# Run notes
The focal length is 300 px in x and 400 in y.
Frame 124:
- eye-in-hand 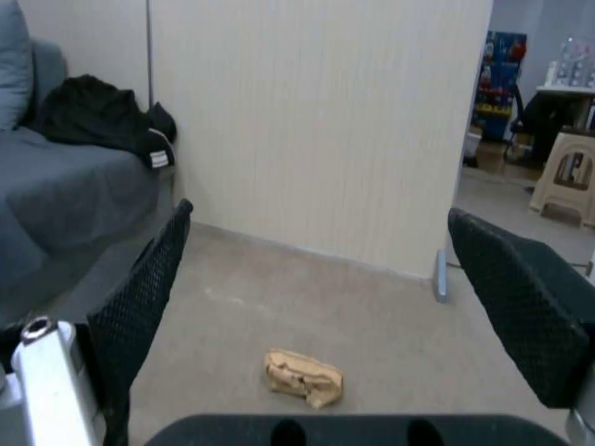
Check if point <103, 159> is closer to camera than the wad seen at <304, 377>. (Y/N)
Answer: N
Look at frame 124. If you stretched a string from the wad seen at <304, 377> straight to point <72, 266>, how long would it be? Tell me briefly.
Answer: Just about 74.5 cm.
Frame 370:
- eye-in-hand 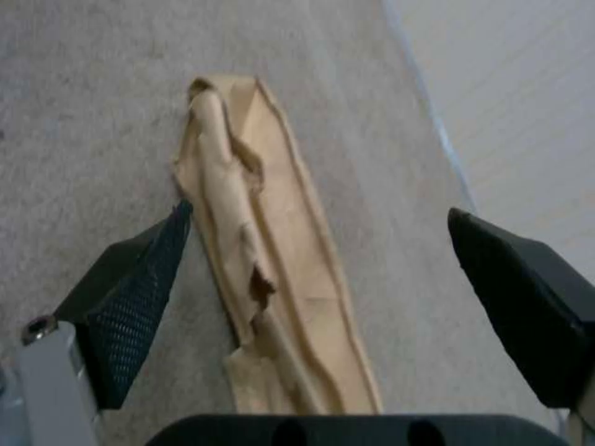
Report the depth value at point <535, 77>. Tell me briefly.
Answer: Point <535, 77> sits about 56.0 cm away.
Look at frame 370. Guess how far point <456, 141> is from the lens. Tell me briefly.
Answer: Its depth is about 65.5 cm.
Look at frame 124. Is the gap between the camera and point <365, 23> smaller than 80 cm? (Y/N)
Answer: N
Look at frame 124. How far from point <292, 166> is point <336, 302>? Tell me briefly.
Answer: approx 46.4 cm
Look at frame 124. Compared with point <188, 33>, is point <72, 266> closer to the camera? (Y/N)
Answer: Y
